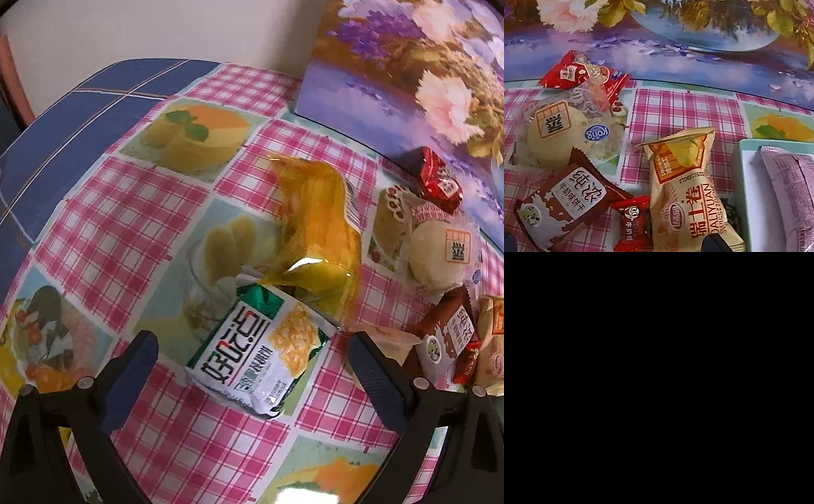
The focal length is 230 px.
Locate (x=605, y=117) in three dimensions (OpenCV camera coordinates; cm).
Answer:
(-4.4, -0.8, 18.2)

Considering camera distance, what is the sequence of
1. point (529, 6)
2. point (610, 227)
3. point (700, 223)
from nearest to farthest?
point (700, 223) < point (610, 227) < point (529, 6)

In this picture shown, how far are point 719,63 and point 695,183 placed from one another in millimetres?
166

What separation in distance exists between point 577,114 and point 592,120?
13 millimetres

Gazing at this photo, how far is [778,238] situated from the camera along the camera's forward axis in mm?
153

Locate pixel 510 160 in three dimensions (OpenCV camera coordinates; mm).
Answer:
(-147, 30, 189)

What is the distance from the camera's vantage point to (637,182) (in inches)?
7.19

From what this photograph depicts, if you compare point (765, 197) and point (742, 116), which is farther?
point (742, 116)

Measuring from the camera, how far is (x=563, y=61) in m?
0.239

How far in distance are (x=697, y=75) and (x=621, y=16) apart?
0.359 feet

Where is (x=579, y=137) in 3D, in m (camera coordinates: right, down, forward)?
(-0.061, 0.009, 0.167)

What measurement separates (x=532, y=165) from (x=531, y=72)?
154mm

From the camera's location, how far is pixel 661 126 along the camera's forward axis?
0.745ft

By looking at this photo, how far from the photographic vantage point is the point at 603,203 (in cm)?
14.8

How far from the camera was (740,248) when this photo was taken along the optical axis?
0.127 m

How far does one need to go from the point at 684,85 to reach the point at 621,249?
20.0 centimetres

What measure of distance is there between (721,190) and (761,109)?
0.128 metres

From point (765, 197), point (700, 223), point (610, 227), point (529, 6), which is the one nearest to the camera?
point (700, 223)

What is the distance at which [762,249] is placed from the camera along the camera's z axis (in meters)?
0.147

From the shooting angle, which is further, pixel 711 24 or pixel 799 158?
pixel 711 24

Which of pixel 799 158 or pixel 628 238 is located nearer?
pixel 628 238

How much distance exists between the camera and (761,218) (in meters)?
0.165

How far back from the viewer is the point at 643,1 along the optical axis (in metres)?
0.224
